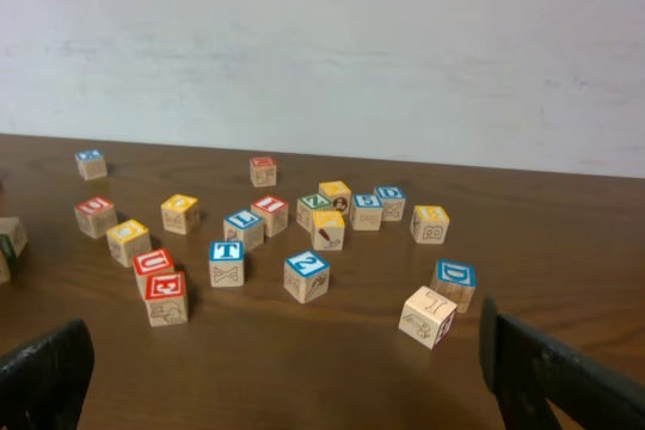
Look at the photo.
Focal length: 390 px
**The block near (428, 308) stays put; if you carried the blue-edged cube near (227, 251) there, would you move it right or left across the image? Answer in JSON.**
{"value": "right"}

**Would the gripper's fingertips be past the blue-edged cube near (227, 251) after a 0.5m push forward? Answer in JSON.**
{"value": true}

